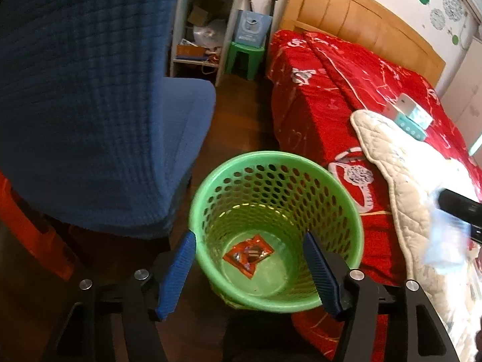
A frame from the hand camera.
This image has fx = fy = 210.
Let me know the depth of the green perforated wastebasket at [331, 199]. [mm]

Around 353 mm

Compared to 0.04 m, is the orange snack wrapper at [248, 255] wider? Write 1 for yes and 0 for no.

1

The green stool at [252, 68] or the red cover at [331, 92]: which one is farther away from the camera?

The green stool

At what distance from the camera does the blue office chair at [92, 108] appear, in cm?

Around 9.7 cm

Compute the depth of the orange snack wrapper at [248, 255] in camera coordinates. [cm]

Around 46.6 cm

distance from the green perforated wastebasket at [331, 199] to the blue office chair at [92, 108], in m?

Around 0.367 m

